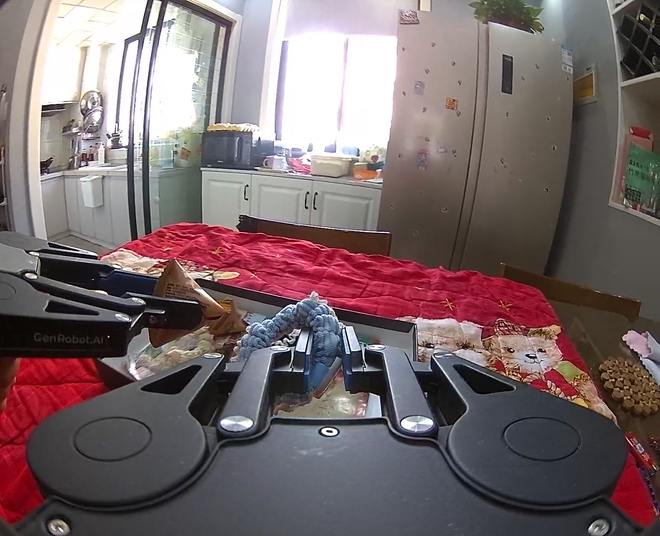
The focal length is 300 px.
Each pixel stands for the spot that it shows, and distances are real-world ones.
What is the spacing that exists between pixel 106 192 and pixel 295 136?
1.86 meters

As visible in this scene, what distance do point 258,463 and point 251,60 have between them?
2.75m

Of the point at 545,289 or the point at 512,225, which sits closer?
the point at 545,289

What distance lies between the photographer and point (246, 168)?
2.03 meters

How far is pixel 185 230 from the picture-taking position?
0.74 metres

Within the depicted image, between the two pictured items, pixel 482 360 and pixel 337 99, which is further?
pixel 337 99

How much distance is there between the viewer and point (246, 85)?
7.235 ft

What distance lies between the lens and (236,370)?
8.4 cm

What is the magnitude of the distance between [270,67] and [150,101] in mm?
1036

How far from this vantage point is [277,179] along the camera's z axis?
1973mm

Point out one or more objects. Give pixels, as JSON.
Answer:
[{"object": "blue-and-cream braided rope ring", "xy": [307, 320]}, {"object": "round cork trivet", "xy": [629, 384]}]

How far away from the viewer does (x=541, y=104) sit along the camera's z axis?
1.06 meters

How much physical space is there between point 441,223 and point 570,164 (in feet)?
2.64

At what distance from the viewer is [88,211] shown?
8.145 ft

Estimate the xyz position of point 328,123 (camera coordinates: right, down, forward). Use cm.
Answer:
(0.1, -105.9, 223.0)

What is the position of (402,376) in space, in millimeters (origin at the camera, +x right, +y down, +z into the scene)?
(20, 32, 78)

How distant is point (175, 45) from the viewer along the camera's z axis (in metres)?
1.70

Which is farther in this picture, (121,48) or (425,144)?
(121,48)
